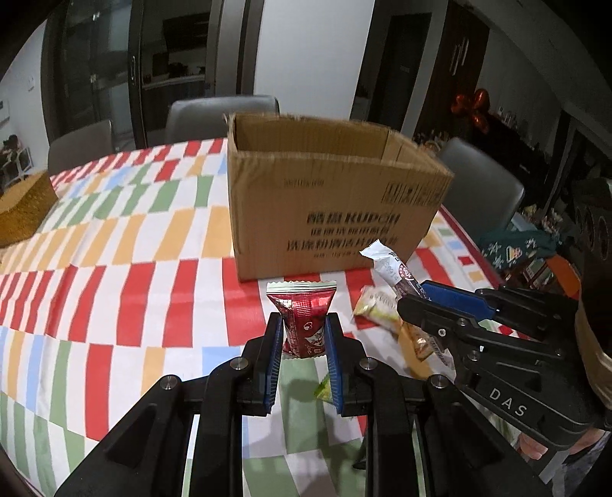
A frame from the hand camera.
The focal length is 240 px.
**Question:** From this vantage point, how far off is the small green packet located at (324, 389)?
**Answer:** roughly 187 millimetres

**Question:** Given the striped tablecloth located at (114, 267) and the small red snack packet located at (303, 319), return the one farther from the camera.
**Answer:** the striped tablecloth

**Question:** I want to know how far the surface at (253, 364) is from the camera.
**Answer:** roughly 83 millimetres

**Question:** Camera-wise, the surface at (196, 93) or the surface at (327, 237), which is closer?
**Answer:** the surface at (327, 237)

